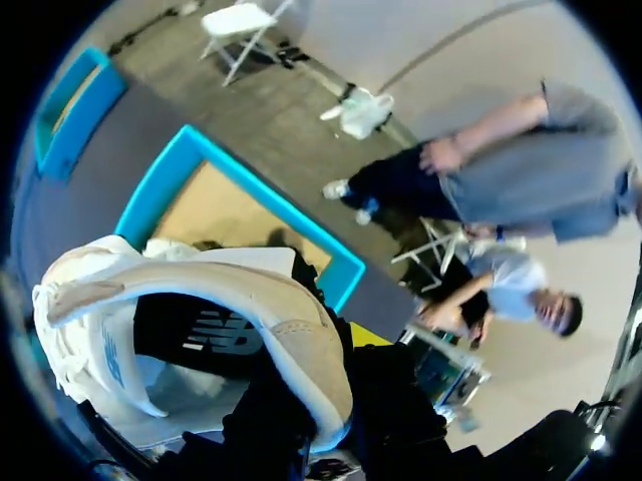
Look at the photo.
Which one's nearer, point (270, 141) or point (370, 298)? Reply in plain English. Of point (270, 141) and point (370, 298), the lower depth value goes to point (370, 298).
How far do you reckon point (360, 321) is from point (270, 141)? Measure in centimeters. Reply in plain English. A straight line from point (360, 321) to point (270, 141) would be 110.6cm long.
Guess how far point (223, 126) is from the lens. Measure in centimeters. Reply in plain English. From where the picture was taken, point (223, 126) is about 98.7cm away.
